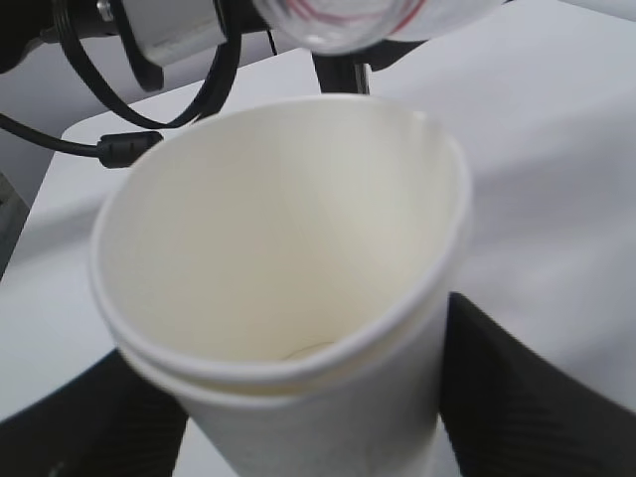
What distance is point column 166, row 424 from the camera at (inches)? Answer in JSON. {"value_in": 3.6}
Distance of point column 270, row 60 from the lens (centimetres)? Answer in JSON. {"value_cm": 69.8}
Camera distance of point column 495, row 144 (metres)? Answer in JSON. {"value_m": 0.378}
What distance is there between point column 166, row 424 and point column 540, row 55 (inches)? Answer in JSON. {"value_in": 19.6}
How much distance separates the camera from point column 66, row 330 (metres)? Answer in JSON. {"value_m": 0.336}
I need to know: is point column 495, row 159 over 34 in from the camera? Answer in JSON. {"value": false}
